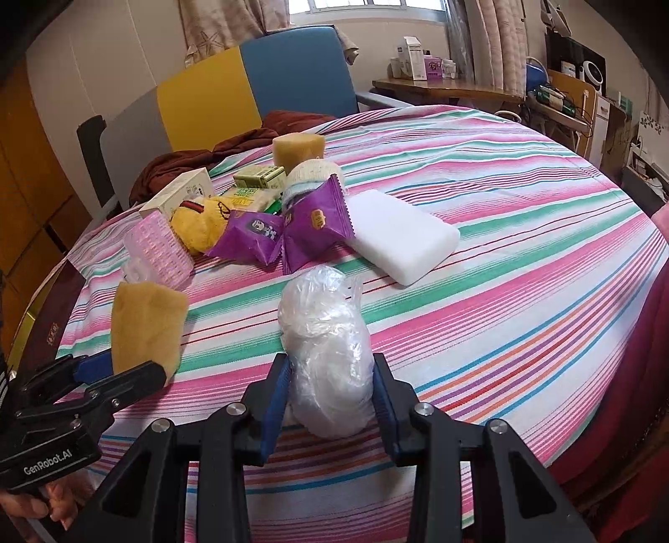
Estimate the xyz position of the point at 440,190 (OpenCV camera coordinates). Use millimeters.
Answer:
(115, -103, 229)

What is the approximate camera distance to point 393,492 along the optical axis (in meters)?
0.09

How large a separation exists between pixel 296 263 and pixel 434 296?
0.10 metres

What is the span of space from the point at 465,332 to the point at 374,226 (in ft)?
0.31

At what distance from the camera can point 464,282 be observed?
0.494ft

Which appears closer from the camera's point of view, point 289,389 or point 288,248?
point 289,389

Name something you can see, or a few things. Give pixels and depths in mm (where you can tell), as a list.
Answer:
- green carton (259, 178): 265 mm
- pink mesh pouch (161, 247)
- white foam block (404, 238): 160 mm
- rolled sock (312, 176): 212 mm
- brown cloth (234, 144): 394 mm
- cluttered wooden desk (452, 88): 610 mm

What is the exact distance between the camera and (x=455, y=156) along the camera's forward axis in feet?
0.92

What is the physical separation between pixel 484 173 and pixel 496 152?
96mm

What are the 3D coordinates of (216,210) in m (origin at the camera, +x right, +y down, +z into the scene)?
(-0.104, -0.075, 0.215)

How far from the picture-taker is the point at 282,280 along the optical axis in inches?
7.29

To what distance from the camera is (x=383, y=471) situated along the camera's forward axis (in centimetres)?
9.3

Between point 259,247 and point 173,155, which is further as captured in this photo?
point 173,155

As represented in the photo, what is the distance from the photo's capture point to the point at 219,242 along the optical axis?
19.1 cm

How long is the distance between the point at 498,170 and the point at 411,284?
0.766 feet

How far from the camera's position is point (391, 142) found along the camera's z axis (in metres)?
0.34

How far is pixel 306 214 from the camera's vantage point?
0.554ft

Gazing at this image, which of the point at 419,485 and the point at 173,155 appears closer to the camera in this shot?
the point at 419,485
